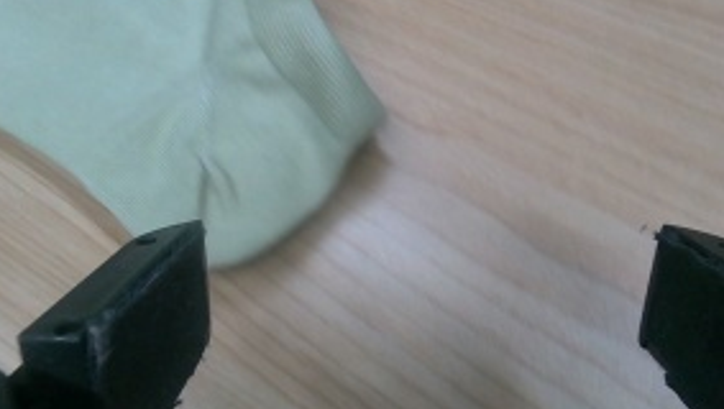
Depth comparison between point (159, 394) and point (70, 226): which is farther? Point (70, 226).
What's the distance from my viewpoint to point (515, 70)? Depth: 17.2 cm.
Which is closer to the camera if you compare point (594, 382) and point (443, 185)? Going with point (594, 382).
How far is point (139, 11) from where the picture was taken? Estimated at 18.1 cm.
